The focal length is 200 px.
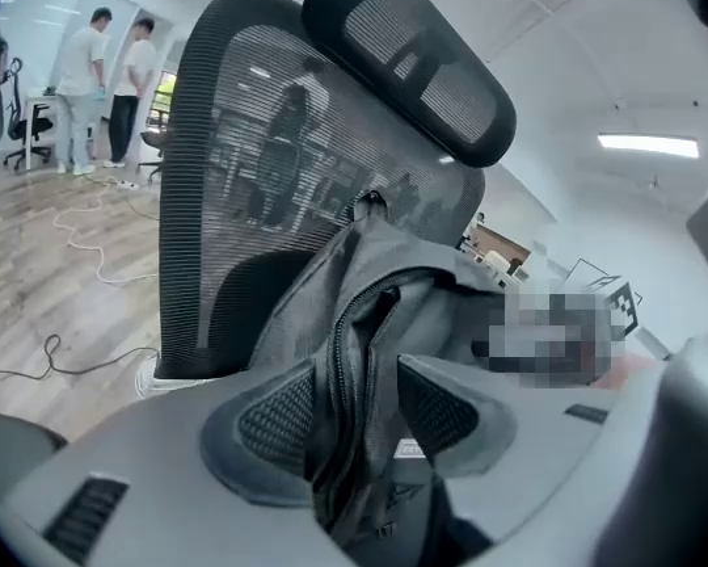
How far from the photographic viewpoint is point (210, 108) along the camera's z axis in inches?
4.80

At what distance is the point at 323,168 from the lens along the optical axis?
211 millimetres

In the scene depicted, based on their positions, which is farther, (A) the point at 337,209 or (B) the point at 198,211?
(A) the point at 337,209

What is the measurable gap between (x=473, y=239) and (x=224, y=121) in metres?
5.257

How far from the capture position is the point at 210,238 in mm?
185

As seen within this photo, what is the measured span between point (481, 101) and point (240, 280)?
44.4cm

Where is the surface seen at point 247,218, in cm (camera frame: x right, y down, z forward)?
(-11.9, -7.0, 19.7)

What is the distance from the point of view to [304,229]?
238 mm

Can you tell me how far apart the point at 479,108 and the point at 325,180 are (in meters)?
0.277

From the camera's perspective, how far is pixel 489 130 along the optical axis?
0.231 meters

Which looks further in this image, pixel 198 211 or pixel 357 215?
pixel 357 215

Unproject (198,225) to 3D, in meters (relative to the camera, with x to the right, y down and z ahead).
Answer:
(-0.164, -0.058, 0.172)

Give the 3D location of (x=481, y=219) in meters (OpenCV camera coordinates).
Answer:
(3.114, -1.495, 4.144)

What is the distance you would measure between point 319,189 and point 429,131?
7.78 inches

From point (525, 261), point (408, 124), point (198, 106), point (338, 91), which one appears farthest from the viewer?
point (525, 261)

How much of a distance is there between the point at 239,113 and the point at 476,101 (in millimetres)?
335

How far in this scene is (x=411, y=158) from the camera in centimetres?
25.6

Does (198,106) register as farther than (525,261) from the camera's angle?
No

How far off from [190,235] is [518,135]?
12.475 ft

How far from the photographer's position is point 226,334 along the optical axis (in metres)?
0.246

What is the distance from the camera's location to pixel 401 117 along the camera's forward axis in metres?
0.217

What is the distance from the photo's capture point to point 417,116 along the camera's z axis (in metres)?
0.218

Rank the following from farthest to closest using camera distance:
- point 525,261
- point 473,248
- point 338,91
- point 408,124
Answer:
1. point 473,248
2. point 525,261
3. point 408,124
4. point 338,91
